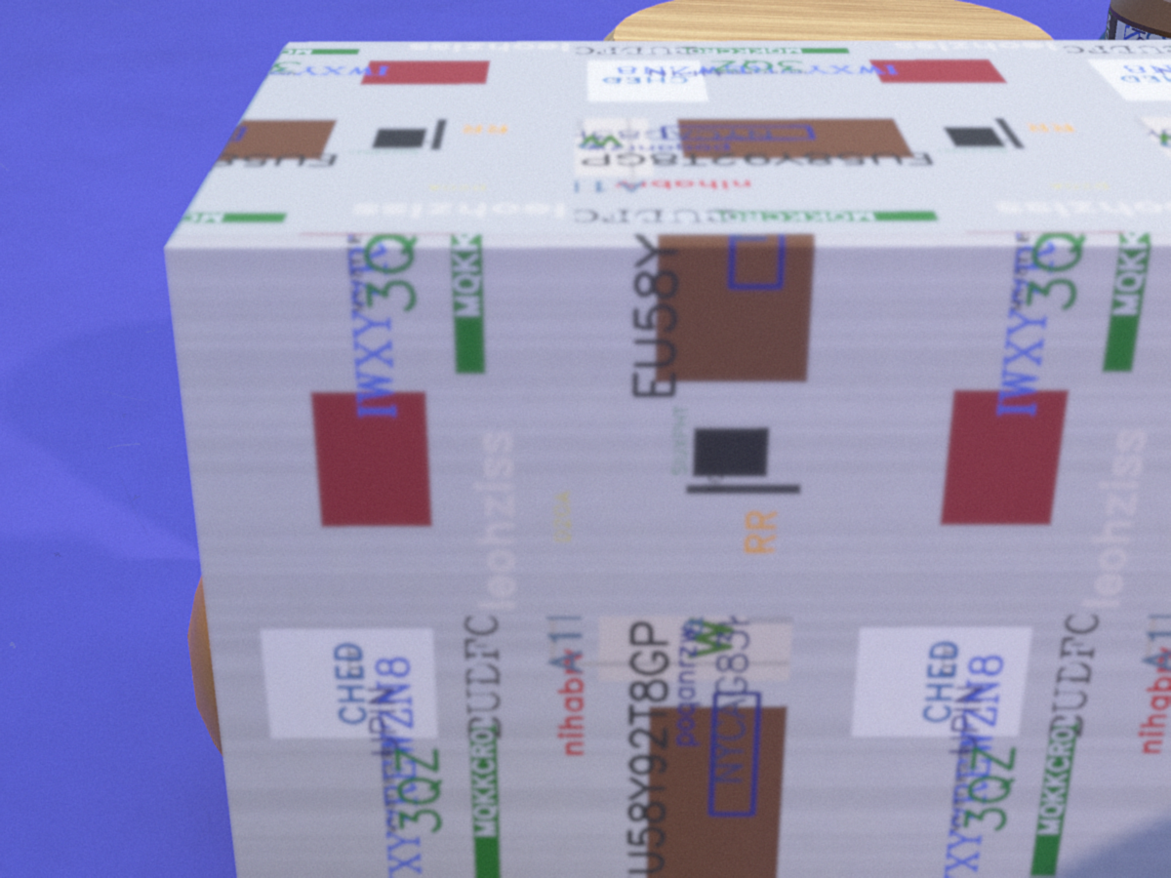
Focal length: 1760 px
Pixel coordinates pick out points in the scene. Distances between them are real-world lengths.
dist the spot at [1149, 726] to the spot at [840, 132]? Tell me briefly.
About 61 mm, straight-line.
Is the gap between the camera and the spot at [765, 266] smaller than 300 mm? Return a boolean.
true
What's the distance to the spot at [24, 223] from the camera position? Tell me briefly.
It's roughly 605 mm from the lens.
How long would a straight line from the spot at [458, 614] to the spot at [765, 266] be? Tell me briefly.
Looks like 41 mm.
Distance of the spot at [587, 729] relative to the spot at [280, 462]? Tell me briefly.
Roughly 37 mm.
